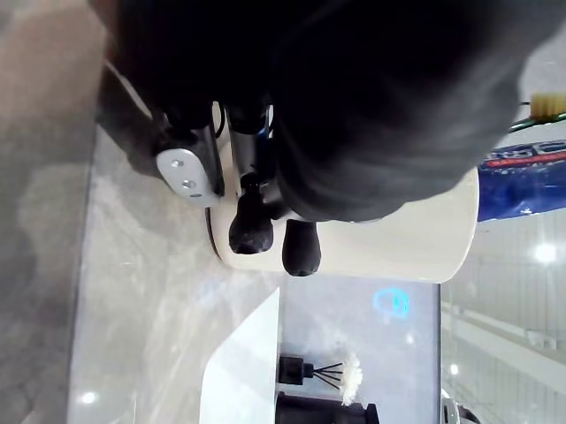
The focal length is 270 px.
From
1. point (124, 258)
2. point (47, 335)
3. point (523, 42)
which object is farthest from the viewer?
point (124, 258)

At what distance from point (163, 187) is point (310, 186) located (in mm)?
66

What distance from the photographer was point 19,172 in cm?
5.6

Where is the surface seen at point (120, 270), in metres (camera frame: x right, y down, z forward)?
(-0.052, 0.015, 0.084)

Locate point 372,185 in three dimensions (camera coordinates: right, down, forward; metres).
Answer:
(0.020, -0.009, 0.063)

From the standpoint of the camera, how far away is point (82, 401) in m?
0.07

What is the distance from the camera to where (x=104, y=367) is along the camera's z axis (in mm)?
79

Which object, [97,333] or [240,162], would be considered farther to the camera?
[240,162]

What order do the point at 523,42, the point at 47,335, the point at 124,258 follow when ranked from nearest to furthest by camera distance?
the point at 523,42 < the point at 47,335 < the point at 124,258

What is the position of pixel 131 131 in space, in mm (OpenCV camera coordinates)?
(-51, -29, 86)

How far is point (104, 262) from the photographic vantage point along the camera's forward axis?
0.08 metres

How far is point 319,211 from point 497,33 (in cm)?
5.1

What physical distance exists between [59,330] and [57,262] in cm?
1.7

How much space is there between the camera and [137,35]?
6.3cm

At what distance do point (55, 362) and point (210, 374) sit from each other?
0.11 m

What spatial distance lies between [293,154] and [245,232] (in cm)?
4.7

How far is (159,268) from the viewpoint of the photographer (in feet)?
0.34

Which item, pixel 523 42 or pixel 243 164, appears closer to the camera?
pixel 523 42

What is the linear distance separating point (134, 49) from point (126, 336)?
84mm

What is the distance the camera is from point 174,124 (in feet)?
0.27

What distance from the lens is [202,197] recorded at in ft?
0.36

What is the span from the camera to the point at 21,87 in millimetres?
56

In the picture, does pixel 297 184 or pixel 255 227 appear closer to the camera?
pixel 297 184
